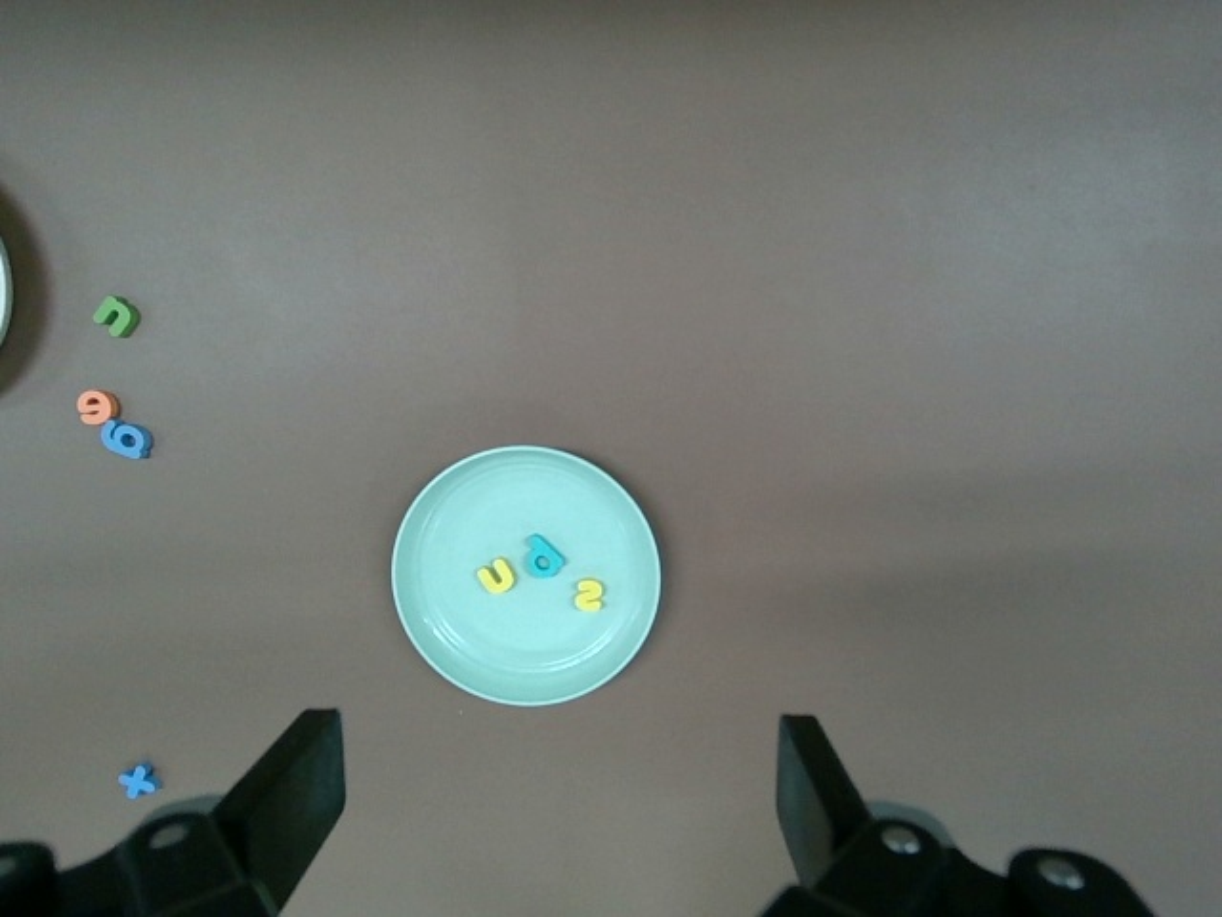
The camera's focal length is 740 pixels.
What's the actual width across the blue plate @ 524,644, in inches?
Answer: Approx. 7.8 in
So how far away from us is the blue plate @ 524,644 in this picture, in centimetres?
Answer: Approx. 57.3 cm
